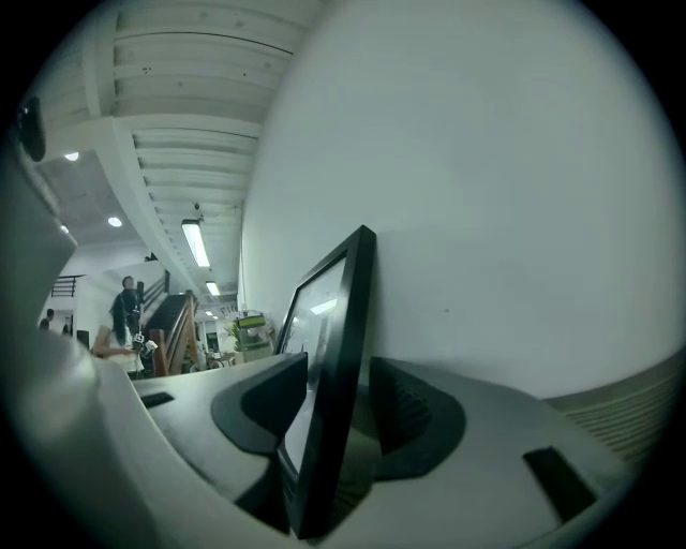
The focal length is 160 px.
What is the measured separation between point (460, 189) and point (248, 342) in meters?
0.407

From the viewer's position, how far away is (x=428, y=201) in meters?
0.081

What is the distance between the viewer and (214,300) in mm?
3959

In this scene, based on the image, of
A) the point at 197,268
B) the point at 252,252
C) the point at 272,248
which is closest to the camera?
the point at 272,248

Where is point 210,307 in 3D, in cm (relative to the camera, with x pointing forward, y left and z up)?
(396.6, 400.1, -105.0)

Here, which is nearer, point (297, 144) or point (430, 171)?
point (430, 171)

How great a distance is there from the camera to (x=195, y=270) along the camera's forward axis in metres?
2.502

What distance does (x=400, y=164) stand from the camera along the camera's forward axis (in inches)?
3.64

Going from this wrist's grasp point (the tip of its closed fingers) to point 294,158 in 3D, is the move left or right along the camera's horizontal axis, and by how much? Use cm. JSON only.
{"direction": "left", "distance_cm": 8.6}

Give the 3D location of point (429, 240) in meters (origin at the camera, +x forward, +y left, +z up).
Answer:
(0.081, -0.046, 0.017)

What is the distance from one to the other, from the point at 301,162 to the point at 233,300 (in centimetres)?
547.4

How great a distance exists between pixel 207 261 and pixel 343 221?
2.592m

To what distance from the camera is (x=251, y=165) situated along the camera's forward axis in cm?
122.9

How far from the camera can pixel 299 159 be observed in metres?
0.234

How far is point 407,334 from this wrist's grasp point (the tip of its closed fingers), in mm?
50

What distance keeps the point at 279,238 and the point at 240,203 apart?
1.813 meters

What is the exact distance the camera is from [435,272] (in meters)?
0.078

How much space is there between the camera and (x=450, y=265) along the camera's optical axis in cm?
7.2

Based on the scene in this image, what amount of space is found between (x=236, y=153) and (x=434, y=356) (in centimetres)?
175.9

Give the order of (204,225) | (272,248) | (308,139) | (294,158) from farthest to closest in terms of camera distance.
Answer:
1. (204,225)
2. (272,248)
3. (294,158)
4. (308,139)

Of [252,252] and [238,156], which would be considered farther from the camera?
[238,156]

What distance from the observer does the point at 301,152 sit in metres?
0.226

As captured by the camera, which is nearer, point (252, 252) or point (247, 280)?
point (252, 252)

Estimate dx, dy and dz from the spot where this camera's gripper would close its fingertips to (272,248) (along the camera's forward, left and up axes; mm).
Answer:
(263, 167, 110)

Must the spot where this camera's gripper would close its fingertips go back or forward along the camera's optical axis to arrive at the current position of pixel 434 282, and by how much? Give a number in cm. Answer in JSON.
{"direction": "back", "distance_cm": 2.8}

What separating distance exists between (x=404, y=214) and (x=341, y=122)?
140 mm

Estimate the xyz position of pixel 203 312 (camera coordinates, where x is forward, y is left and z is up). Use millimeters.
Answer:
(3874, 4251, -1217)
